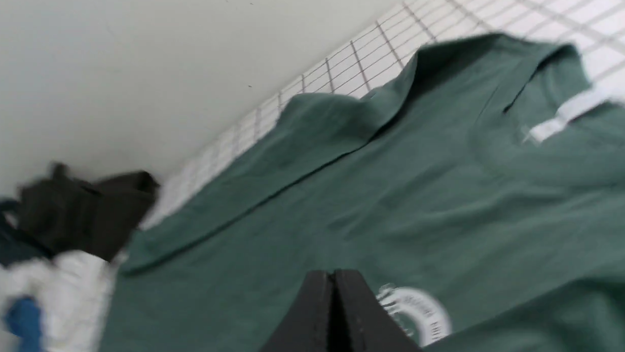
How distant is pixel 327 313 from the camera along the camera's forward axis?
0.091 metres

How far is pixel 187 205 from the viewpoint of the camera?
2.057 ft

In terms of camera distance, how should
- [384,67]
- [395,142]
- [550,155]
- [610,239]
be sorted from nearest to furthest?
[610,239]
[550,155]
[395,142]
[384,67]

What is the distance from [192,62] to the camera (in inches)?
29.80

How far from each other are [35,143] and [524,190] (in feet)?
2.684

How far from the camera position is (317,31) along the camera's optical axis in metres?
0.738

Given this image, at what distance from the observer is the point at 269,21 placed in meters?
0.726

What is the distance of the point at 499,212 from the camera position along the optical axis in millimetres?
304

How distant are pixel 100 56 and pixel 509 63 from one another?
0.615 metres

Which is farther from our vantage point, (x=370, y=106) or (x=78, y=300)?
(x=78, y=300)

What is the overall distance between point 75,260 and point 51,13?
1.271ft

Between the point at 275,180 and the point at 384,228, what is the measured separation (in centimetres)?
19.6

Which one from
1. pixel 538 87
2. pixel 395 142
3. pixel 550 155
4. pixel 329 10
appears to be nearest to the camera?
pixel 550 155

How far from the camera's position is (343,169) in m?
0.466

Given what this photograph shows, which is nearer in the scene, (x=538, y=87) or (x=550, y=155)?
(x=550, y=155)

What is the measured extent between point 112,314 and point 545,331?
0.576 m

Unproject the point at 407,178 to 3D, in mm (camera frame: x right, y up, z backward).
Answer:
(81, -2, -391)

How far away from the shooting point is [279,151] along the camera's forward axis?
1.746ft

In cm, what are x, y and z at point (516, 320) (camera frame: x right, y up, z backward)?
(11.0, -7.8, -24.6)

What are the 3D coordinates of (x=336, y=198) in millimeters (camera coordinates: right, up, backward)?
(23, -22, -439)

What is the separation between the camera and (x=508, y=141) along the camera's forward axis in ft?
1.139

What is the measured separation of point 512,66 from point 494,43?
0.157 feet

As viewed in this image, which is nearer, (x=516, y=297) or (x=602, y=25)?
(x=516, y=297)
